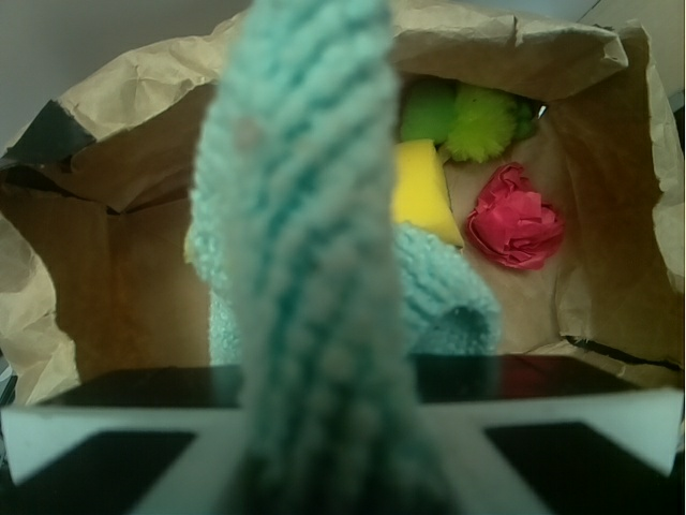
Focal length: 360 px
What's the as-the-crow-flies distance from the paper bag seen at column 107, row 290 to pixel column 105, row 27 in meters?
About 0.138 m.
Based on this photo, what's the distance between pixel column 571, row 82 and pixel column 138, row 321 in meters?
About 0.253 m.
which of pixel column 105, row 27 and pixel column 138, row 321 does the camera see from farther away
Pixel column 138, row 321.
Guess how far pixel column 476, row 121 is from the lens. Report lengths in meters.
About 0.183 m.
